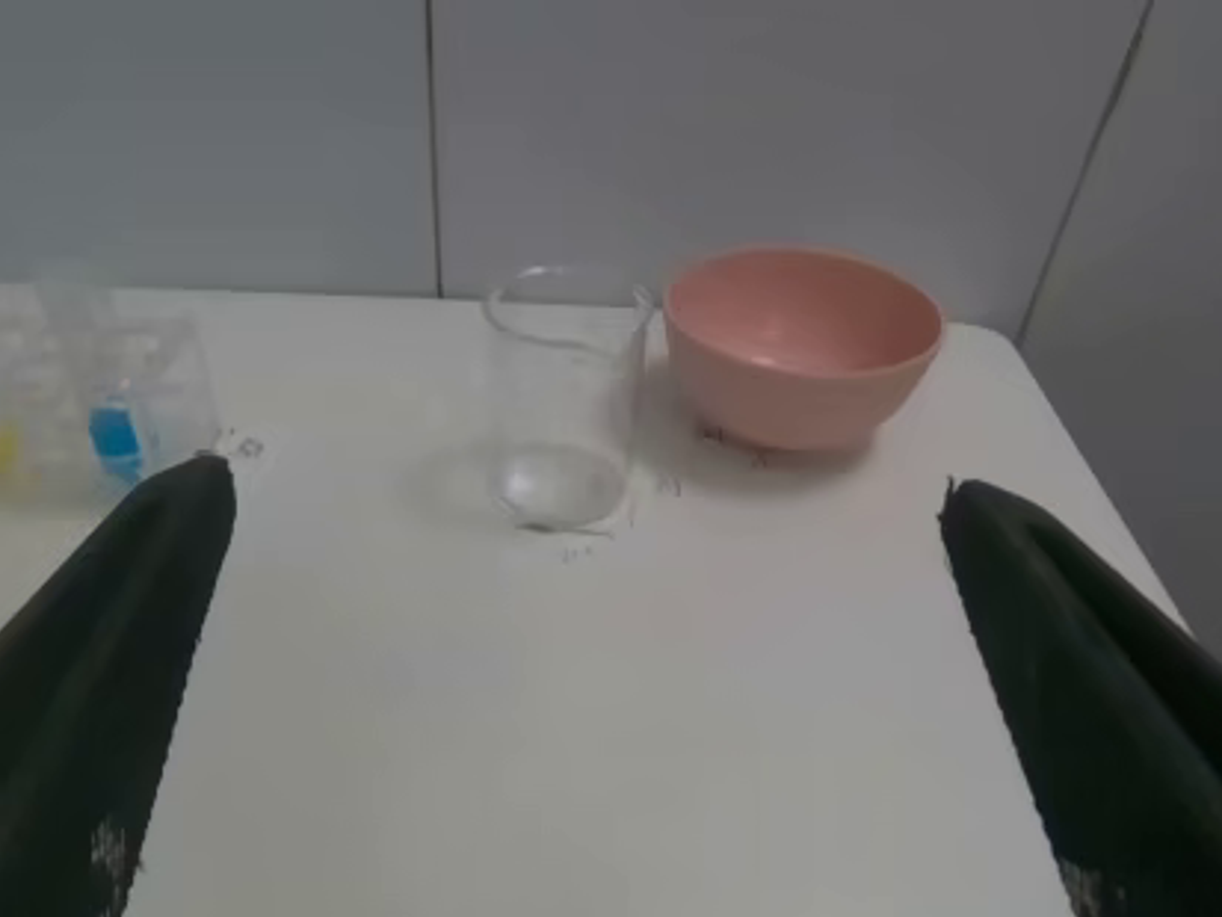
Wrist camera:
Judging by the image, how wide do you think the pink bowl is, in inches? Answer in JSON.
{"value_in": 5.6}
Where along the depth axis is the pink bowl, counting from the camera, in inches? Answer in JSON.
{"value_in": 22.5}
